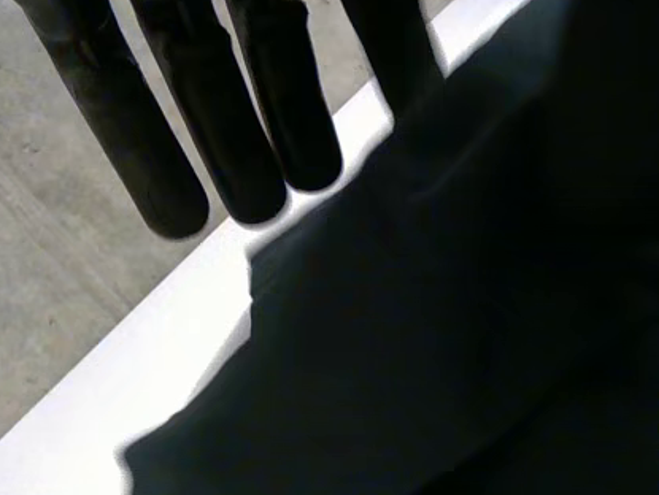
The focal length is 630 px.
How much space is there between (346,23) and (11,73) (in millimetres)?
382

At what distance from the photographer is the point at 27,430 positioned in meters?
0.44

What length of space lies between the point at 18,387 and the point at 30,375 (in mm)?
12

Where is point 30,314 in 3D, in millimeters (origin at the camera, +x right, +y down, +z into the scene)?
(-229, 52, 486)

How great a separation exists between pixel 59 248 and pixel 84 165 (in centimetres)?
7.3

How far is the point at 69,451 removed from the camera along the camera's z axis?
1.220ft

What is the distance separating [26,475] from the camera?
1.236 feet

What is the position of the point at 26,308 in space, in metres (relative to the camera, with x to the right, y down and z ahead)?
(-0.232, 0.047, 0.485)

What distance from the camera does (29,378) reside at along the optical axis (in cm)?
47.9

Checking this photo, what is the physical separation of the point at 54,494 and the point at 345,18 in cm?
59.0

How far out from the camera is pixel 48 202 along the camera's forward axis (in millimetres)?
504

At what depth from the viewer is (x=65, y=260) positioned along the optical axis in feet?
1.66

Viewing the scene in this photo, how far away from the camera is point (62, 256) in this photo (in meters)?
0.51

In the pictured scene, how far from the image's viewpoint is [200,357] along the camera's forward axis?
14.91 inches

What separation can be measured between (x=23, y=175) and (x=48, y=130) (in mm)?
43

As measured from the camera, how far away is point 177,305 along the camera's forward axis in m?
0.48

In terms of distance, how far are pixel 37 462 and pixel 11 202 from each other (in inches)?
8.17

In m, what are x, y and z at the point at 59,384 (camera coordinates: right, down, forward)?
(-0.206, 0.105, 0.484)
